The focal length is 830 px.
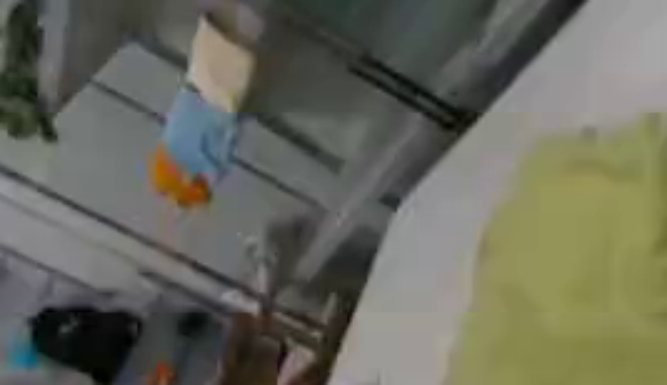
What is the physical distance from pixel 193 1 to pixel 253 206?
83.4cm

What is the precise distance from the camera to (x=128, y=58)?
93.48 inches

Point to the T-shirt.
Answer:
(605, 291)

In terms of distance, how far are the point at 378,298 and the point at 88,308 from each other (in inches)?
136.87

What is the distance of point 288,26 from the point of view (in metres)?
1.302

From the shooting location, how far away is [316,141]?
2.285 meters

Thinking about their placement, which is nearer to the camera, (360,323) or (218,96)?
(360,323)

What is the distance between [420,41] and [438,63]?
4.6cm

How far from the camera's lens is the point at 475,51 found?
52.67 inches

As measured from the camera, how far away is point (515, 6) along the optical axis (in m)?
1.227

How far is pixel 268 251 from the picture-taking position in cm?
291.9

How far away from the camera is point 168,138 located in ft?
6.162

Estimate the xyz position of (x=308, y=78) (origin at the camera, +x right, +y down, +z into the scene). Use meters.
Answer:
(-0.050, -0.277, 2.113)

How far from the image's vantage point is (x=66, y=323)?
4.051m

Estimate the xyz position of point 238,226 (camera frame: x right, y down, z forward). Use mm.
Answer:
(-297, 115, 2904)

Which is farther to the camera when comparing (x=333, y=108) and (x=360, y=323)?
(x=333, y=108)

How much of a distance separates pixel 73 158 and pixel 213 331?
1432 mm
